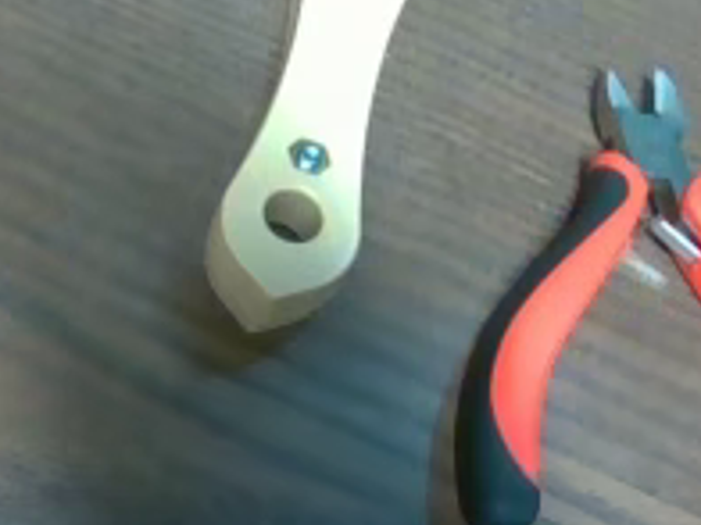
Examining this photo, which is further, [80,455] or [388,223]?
[388,223]

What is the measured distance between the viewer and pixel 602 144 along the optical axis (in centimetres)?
24.8

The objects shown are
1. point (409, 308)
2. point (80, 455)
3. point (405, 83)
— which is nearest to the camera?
point (80, 455)

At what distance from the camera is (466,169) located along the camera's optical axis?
235 millimetres

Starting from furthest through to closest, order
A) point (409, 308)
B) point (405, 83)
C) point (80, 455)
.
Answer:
point (405, 83)
point (409, 308)
point (80, 455)

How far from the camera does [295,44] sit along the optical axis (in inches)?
8.48

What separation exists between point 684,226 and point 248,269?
0.304ft

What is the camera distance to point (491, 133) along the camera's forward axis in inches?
9.50

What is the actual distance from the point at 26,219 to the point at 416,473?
81 millimetres

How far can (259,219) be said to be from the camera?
0.196 metres

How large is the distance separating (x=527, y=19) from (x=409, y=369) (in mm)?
90

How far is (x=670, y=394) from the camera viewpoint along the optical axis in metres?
0.226

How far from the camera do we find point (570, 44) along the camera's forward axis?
25.9 centimetres

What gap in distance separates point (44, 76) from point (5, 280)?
44 millimetres

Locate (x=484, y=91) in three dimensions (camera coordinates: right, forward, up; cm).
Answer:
(2.6, 24.6, 3.5)

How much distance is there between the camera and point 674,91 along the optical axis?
0.255 metres

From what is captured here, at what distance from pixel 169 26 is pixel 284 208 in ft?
0.172

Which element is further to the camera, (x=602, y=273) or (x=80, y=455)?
(x=602, y=273)

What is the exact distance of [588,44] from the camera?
260mm

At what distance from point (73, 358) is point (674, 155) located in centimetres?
12.7

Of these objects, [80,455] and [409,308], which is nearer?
[80,455]

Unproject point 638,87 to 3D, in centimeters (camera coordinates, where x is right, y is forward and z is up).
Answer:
(6.0, 25.9, 3.7)

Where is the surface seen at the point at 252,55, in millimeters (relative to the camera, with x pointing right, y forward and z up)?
(-20, 232, 41)
